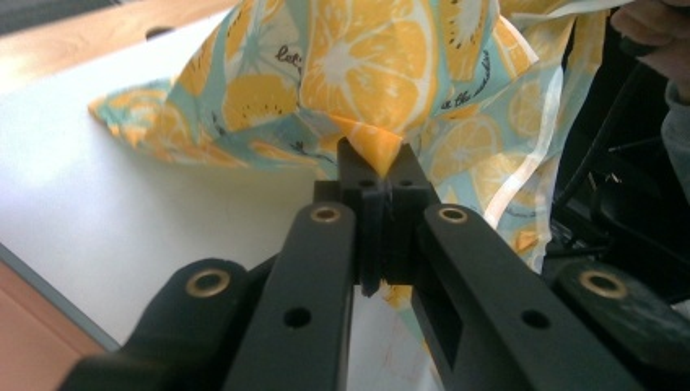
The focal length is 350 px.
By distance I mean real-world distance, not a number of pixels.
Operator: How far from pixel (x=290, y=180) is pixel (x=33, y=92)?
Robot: About 0.241 meters.
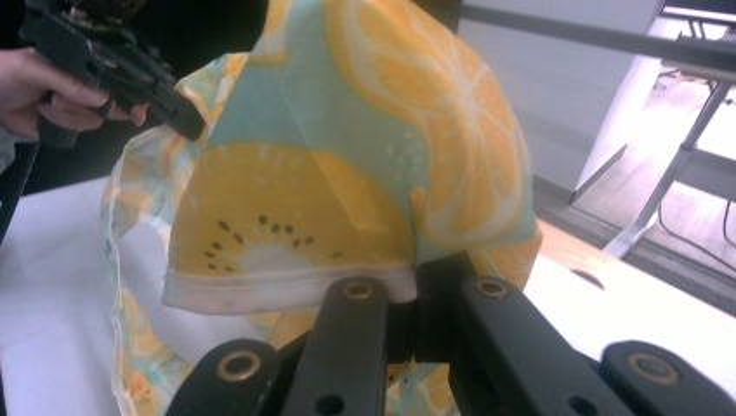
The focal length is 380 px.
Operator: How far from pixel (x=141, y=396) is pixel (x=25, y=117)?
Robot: About 0.227 meters.
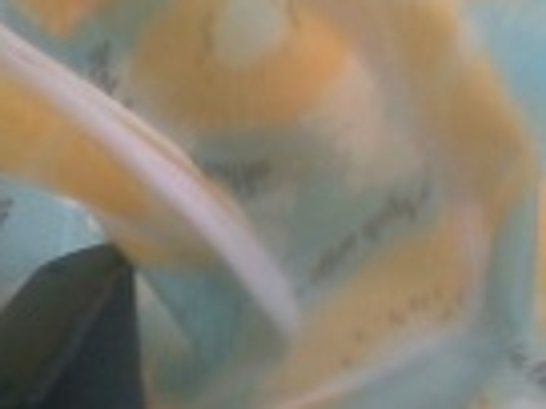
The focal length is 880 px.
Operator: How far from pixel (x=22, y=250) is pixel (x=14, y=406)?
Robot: About 0.105 meters.
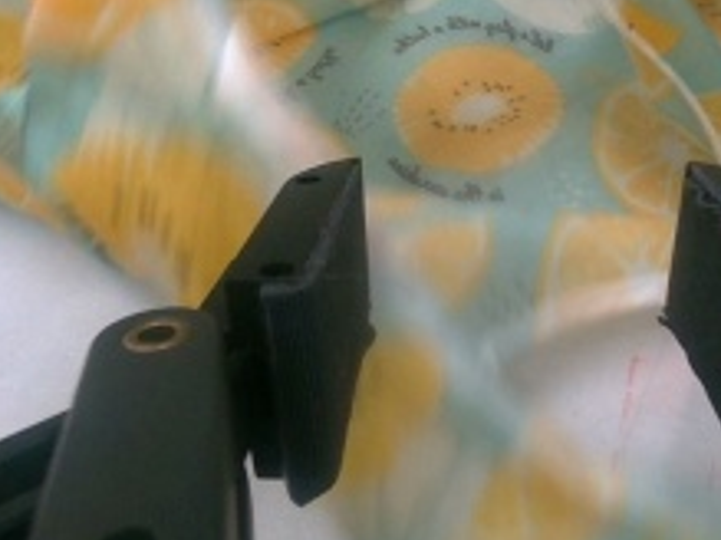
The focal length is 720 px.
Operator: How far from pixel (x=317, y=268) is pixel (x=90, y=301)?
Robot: About 0.126 meters.
